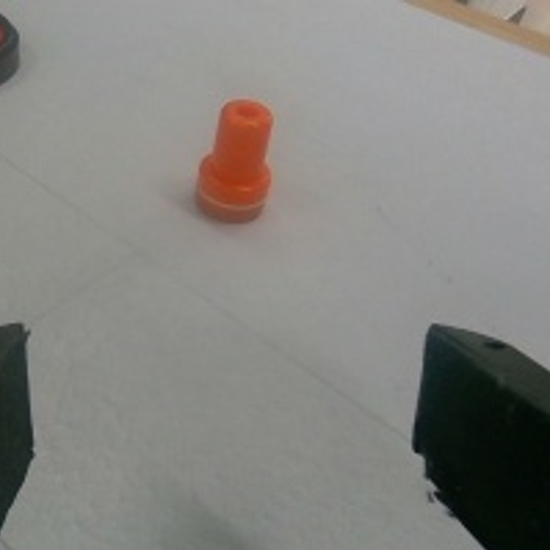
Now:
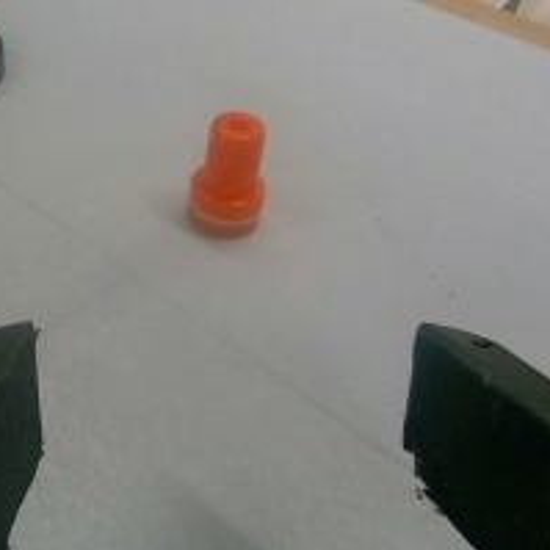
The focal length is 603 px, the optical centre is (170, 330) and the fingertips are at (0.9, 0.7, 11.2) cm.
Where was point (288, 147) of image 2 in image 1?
[293, 137]
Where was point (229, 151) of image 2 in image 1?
[237, 137]
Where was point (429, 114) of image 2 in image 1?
[430, 112]
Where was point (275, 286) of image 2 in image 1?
[279, 268]
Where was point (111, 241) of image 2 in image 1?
[122, 223]
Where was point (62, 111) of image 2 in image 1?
[75, 101]
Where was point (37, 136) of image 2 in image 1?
[51, 124]
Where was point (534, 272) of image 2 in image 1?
[531, 263]
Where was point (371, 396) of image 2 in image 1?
[376, 384]
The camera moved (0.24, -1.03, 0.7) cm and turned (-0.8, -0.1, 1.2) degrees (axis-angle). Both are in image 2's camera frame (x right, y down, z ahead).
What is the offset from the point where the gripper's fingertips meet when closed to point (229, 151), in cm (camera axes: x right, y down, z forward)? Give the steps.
Same point in image 1: (237, 137)
Lens distortion: small
With the camera's turn undone = (237, 137) rotated by (0.8, 0.1, -1.2) degrees = (234, 126)
Disparity in y = 126 - 151 = -25 px
Pixels from centre = 126 - 330 = -204 px
Depth = (focal length · move down - pixels from centre · move ahead) / disparity = (603 · (-1.03) - (-204) · 0.7) / (-25) = (-621.09 - (-142.8)) / (-25) = -478.29 / (-25) = 19.1 cm
Right of the camera = (x - centre x) · depth / focal length = (229 - 170) · 19.1 / 603 = 1.9 cm
Down from the camera = (y - centre y) · depth / focal length = (151 - 330) · 19.1 / 603 = -5.7 cm
From the fingertips = (right, down, depth) - fingertips = (1.9, -5.7, 19.1) - (0.9, 0.7, 11.2) = (1.0, -6.4, 7.9) cm
If I closed now, would that point be between the fingertips? no
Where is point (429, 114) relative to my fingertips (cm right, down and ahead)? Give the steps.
Same point in image 1: (430, 112)
Lens distortion: small
With the camera's turn undone = (430, 112) rotated by (0.8, 0.1, -1.2) degrees = (428, 97)
Disparity in y = 97 - 114 = -17 px
Pixels from centre = 97 - 330 = -233 px
Depth = (focal length · move down - pixels from centre · move ahead) / disparity = (603 · (-1.03) - (-233) · 0.7) / (-17) = (-621.09 - (-163.1)) / (-17) = -457.99 / (-17) = 26.9 cm
Right of the camera ≈ 11.7 cm
Down from the camera ≈ -9.7 cm
From the fingertips = (right, down, depth) - fingertips = (11.7, -9.7, 26.9) - (0.9, 0.7, 11.2) = (10.8, -10.4, 15.7) cm
If I closed now, would that point be between the fingertips? no
